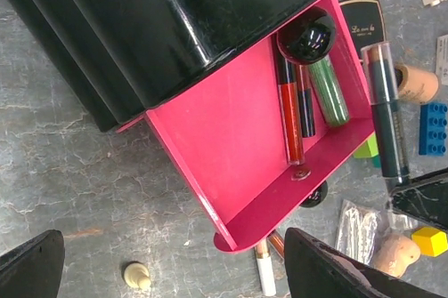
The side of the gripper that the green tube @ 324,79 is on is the right.
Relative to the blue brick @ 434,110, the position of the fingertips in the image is lower.
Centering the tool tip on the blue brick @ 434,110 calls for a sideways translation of 30.6 cm right.
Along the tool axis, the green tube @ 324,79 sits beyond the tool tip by 17.8 cm.
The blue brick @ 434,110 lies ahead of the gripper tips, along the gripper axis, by 27.3 cm.
